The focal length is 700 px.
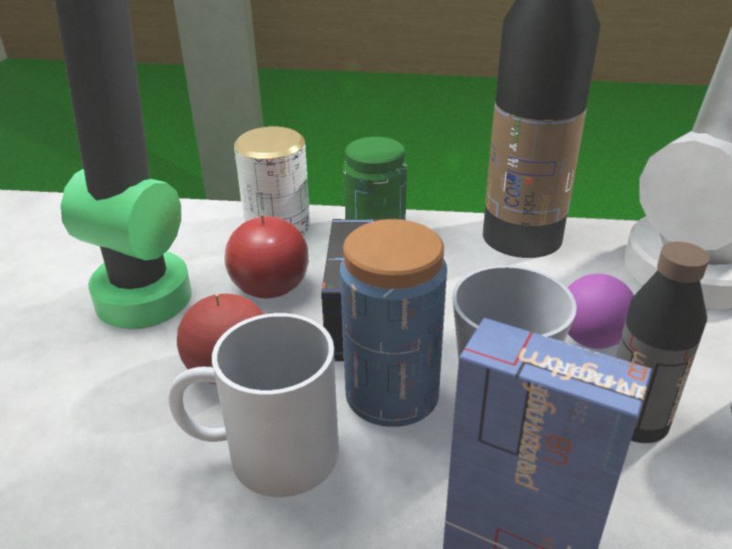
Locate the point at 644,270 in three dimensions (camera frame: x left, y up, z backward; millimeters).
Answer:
(-274, 4, -686)

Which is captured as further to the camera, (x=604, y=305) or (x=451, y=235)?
(x=451, y=235)

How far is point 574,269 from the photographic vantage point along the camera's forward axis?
2.376 ft

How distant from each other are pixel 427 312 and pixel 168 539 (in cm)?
23.4

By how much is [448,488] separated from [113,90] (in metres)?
0.396

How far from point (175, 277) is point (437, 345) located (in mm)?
278

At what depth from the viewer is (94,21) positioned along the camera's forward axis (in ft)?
1.726

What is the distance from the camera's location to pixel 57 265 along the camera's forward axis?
74.3cm

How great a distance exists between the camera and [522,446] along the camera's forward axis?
36.1 centimetres

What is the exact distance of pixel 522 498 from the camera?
38.2 cm

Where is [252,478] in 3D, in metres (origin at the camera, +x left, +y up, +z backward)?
(0.080, -0.144, -0.493)

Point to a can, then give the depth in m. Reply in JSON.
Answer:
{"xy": [274, 176], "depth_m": 0.719}

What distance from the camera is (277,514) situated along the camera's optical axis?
48.7cm

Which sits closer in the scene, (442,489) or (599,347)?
(442,489)

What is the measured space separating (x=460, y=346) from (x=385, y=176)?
25.0 cm

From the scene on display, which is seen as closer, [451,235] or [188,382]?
[188,382]

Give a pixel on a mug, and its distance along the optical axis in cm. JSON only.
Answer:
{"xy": [274, 423], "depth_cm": 45.4}

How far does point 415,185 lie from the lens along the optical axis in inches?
103.52

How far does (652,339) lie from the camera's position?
48.1 centimetres

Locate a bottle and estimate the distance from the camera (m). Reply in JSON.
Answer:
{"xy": [665, 334], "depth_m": 0.474}

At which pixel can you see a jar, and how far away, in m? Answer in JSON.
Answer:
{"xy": [392, 320], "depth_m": 0.482}
